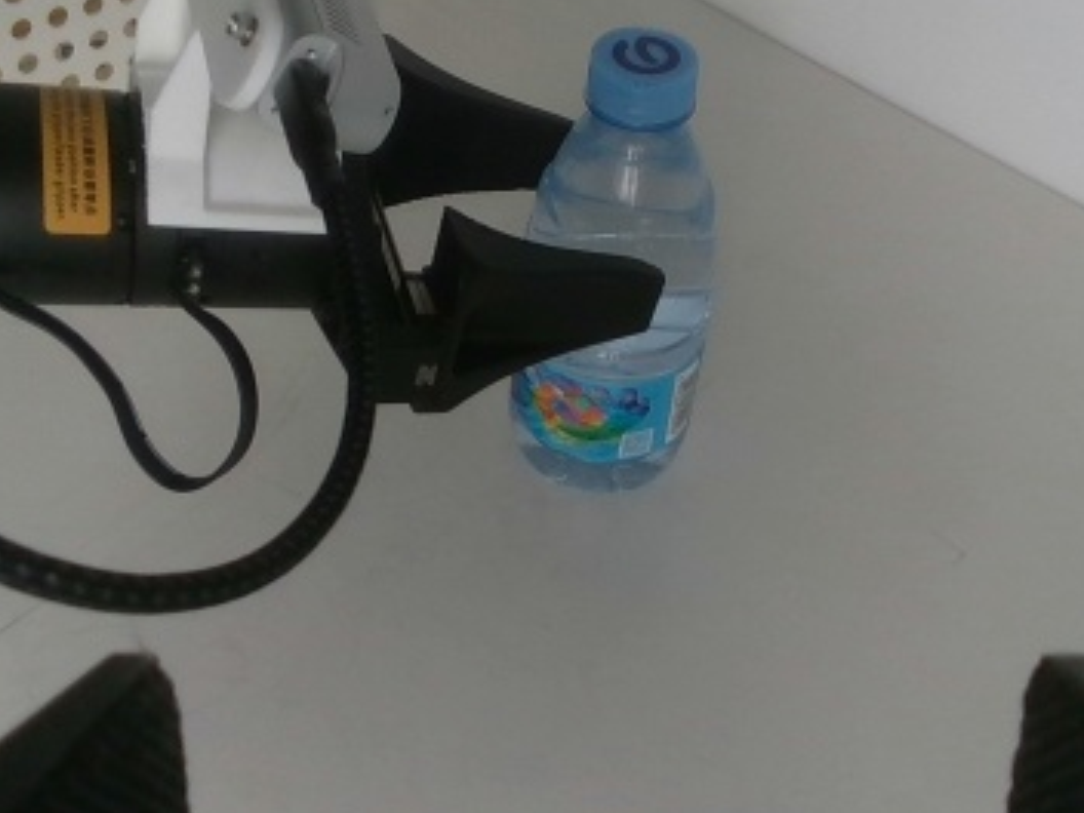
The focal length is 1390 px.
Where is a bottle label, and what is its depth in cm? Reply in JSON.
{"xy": [605, 423], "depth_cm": 46.4}
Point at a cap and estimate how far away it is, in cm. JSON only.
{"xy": [645, 56], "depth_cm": 40.2}
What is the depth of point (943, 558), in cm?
49.3
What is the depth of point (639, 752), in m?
0.43
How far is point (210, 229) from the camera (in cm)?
34.1
